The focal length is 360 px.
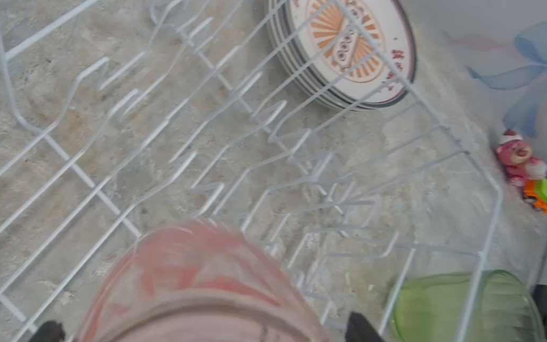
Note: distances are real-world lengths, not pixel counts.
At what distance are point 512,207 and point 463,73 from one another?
185 millimetres

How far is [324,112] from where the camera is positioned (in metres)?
0.413

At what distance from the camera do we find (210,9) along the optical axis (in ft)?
1.145

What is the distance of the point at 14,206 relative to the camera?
0.716 ft

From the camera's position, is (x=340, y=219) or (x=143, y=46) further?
(x=340, y=219)

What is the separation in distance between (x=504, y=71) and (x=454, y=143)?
0.188 metres

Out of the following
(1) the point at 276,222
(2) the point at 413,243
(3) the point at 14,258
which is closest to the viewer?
(3) the point at 14,258

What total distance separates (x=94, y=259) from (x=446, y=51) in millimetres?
553

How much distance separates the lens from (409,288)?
40.4 centimetres

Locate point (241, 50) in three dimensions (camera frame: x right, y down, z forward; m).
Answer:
(-0.036, -0.115, 0.362)

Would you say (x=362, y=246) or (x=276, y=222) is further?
(x=362, y=246)

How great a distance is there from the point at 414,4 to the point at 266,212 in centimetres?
40.5

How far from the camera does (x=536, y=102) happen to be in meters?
0.642

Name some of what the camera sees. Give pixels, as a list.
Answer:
- pink tumbler (186,278)

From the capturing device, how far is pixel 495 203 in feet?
1.785

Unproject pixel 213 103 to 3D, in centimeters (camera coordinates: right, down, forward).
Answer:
(-5.9, -6.0, 33.0)

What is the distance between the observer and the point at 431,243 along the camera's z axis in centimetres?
46.7

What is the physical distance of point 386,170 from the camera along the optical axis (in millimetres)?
452
